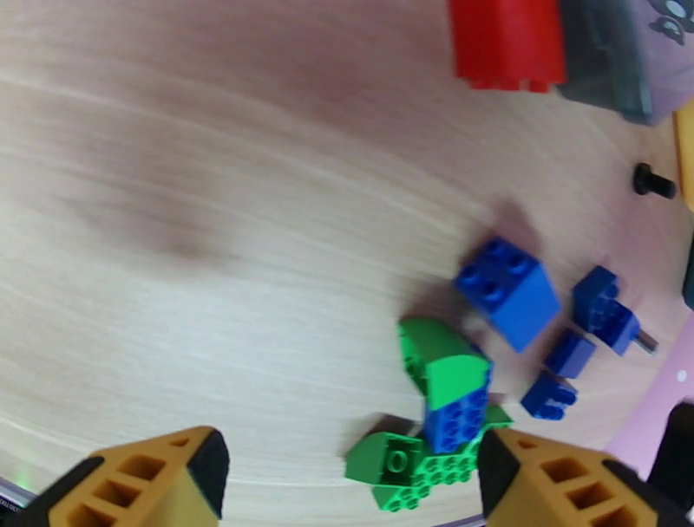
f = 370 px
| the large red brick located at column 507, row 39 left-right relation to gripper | right |
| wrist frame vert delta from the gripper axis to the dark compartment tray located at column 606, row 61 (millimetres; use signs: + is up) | 114 |
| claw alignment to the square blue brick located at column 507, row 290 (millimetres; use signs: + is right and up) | (62, 13) |
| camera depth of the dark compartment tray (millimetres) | 93 |
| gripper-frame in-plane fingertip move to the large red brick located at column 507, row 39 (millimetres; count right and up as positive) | (50, 110) |
